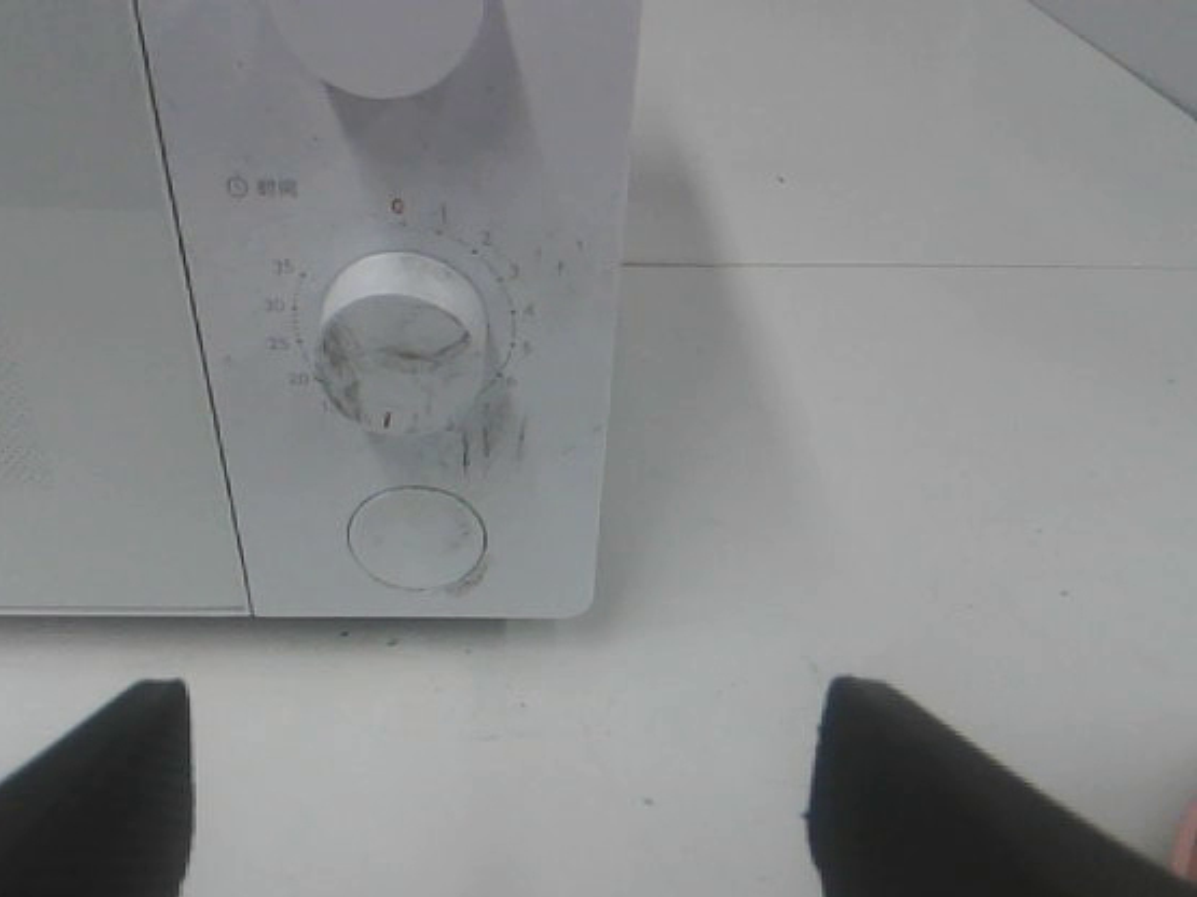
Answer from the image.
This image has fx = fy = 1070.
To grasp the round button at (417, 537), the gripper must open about 3.6 cm.
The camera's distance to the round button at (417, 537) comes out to 27.8 cm.
